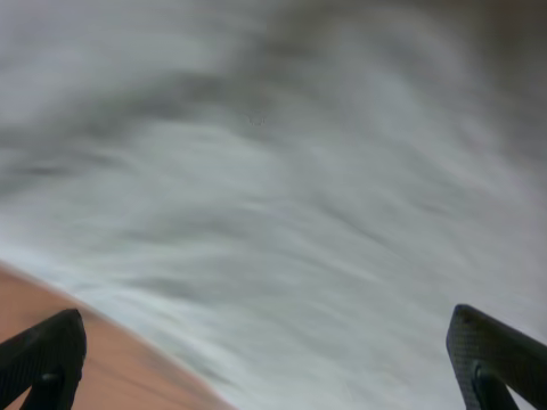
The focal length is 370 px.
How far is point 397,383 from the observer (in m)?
0.213

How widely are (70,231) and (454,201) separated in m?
0.222

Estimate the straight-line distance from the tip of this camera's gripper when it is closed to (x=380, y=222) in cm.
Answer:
10.4

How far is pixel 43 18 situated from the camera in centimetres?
18.2

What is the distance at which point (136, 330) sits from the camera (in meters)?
0.252

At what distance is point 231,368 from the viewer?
9.53 inches

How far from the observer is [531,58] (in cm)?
14.0

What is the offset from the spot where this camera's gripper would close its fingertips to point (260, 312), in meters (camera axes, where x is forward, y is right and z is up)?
(0.124, -0.005, -0.029)

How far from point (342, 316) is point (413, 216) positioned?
0.069m

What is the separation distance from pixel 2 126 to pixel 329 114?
193 mm

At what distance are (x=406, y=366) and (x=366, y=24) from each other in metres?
0.177

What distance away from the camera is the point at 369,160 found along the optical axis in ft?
0.555

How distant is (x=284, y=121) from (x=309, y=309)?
0.105 m

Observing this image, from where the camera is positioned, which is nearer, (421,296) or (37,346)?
(37,346)

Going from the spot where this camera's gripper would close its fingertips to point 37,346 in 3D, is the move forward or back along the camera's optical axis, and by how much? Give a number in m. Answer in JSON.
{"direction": "back", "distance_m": 0.020}

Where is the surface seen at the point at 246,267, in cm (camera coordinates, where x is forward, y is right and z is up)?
(20.8, -1.5, -3.5)

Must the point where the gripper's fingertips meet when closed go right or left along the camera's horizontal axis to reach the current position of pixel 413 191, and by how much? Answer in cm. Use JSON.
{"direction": "right", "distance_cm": 6.6}

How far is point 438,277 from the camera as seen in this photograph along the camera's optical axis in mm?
183

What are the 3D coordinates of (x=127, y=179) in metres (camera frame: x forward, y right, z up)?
(0.206, -0.083, 0.014)

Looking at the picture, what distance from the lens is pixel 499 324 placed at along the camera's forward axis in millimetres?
80

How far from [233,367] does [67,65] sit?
20.4cm

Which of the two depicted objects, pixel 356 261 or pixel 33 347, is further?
pixel 356 261

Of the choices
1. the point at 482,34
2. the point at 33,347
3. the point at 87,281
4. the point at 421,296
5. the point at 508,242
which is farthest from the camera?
the point at 87,281

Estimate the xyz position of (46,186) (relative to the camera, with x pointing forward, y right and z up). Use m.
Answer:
(0.223, -0.141, 0.012)

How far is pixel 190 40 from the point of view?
0.168 meters

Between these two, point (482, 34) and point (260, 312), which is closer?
point (482, 34)

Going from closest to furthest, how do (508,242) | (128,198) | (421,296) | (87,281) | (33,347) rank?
(33,347) → (508,242) → (421,296) → (128,198) → (87,281)
